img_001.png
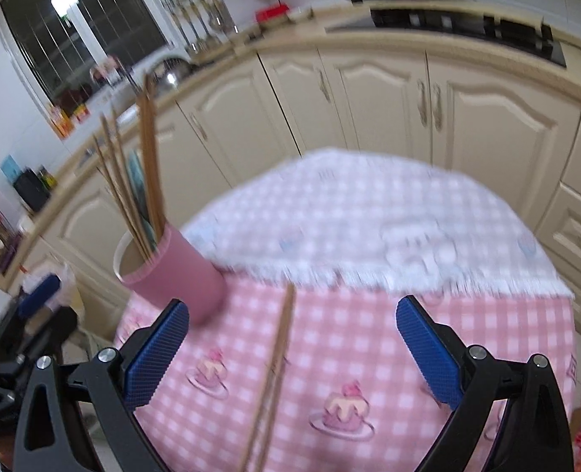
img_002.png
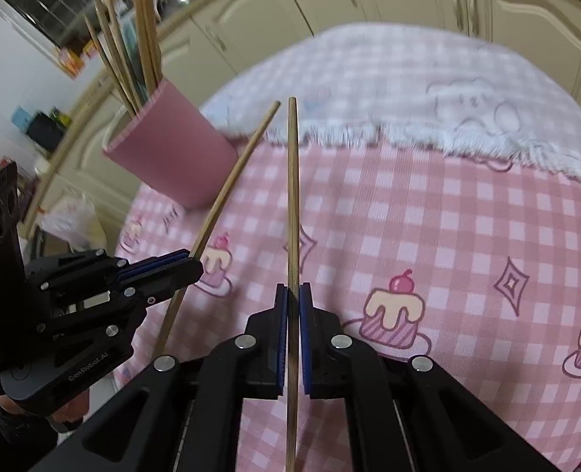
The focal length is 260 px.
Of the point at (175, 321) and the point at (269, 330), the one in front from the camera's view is the point at (269, 330).
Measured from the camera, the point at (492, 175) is 13 cm away.
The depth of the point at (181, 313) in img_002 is 21 cm.
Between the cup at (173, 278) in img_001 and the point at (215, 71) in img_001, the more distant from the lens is the point at (215, 71) in img_001.
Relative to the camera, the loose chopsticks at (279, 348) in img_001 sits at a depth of 23 cm.
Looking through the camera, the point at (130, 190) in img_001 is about 23 cm away.
